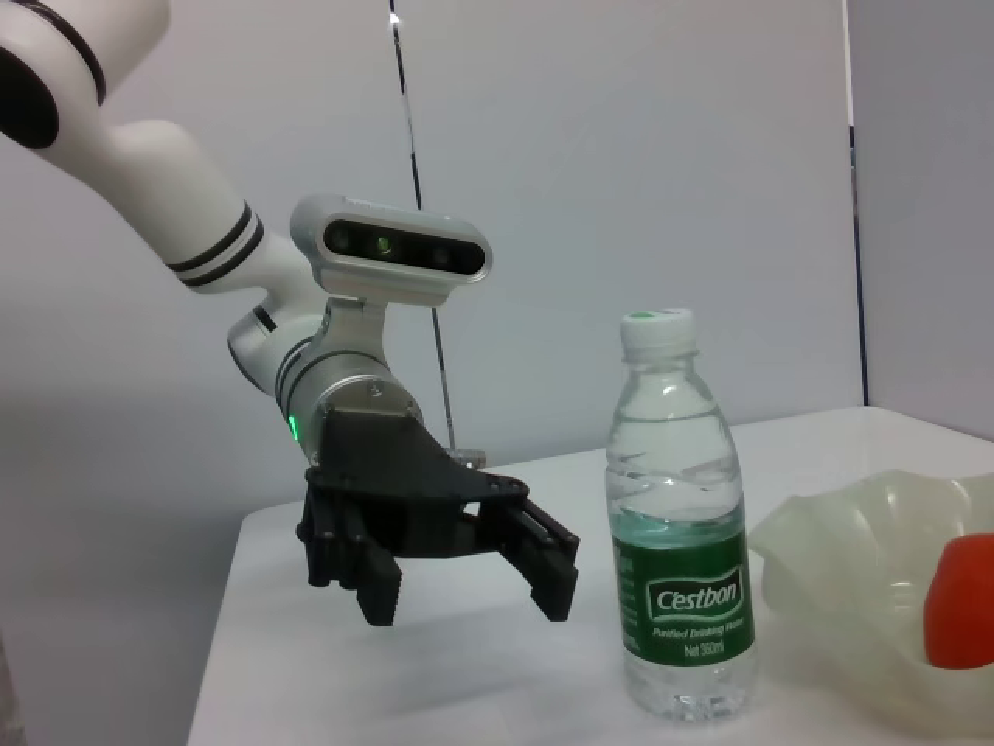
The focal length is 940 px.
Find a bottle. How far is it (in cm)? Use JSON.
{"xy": [684, 530], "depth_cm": 39.4}
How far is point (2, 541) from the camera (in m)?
0.810
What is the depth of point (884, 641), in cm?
35.7
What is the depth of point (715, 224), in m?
0.885
